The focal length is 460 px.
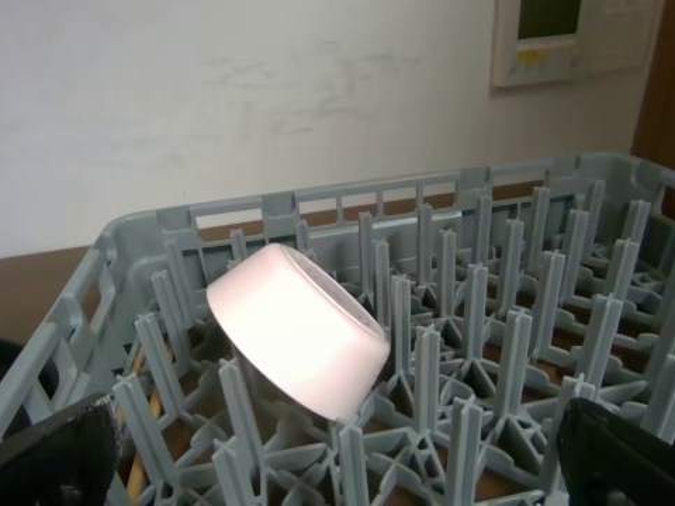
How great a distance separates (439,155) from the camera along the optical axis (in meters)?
0.651

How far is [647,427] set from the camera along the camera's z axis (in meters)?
0.251

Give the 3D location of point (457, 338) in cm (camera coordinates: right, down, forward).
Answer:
(9.6, 6.8, 36.6)

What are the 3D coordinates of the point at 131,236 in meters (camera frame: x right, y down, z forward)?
(-0.187, -0.015, 0.411)

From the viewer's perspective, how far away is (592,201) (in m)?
0.452

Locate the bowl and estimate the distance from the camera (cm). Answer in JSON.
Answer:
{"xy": [301, 331], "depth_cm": 24.0}

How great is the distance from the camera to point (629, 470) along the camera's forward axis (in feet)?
0.240

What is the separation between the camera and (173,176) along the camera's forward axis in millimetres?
593

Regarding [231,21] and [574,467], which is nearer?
[574,467]

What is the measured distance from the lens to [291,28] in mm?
542

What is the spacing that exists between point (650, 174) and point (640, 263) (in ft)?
0.276

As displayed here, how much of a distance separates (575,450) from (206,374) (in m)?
0.291

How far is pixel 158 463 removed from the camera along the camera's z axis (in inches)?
10.16

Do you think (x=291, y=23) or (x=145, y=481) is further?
(x=291, y=23)

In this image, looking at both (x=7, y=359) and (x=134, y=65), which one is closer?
(x=7, y=359)

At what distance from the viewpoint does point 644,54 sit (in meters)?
0.637

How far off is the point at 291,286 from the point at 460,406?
10.5cm

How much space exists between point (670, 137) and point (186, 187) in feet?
2.258
